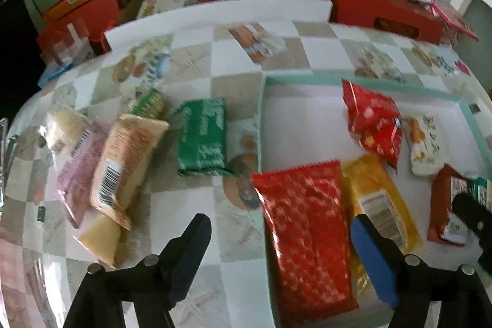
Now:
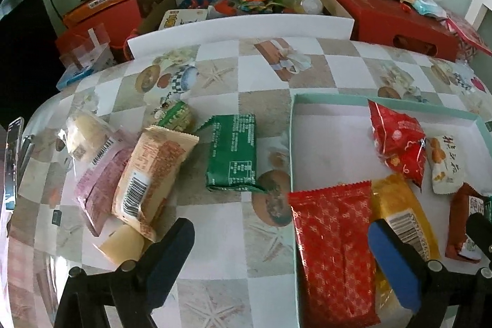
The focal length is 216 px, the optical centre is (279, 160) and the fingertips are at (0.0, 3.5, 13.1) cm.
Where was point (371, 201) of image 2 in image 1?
[341, 182]
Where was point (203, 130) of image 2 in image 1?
[176, 116]
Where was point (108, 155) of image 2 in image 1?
[84, 146]
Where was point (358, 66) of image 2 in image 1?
[335, 48]
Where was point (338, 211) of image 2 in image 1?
[305, 191]
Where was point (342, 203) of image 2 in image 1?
[309, 184]
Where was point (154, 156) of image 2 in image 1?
[125, 144]
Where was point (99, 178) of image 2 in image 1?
[76, 170]
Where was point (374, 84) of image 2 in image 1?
[351, 65]
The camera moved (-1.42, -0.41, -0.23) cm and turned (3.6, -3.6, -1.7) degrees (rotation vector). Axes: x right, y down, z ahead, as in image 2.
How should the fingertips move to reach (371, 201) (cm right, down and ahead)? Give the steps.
Same point in image 1: (341, 182)
Lens distortion: too large to triangulate
Depth ~ 14.3 cm
Right of the camera ~ 6.6 cm
Down from the camera ~ 2.9 cm
From the fingertips = (right, down, depth) - fingertips = (6.6, 2.9, 14.3) - (0.0, 3.5, 13.1) = (6.6, -0.6, 1.2) cm
Is that point where the fingertips would close? no
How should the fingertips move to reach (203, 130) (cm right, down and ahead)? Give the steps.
Same point in image 1: (176, 116)
Lens distortion: too large to triangulate
Depth ~ 20.7 cm
Right of the camera ~ -7.7 cm
Down from the camera ~ -3.0 cm
From the fingertips = (right, down, depth) - fingertips = (-7.7, -3.0, 20.7) - (0.0, 3.5, 13.1) = (-7.7, -6.5, 7.6) cm
Is that point where the fingertips would close? no
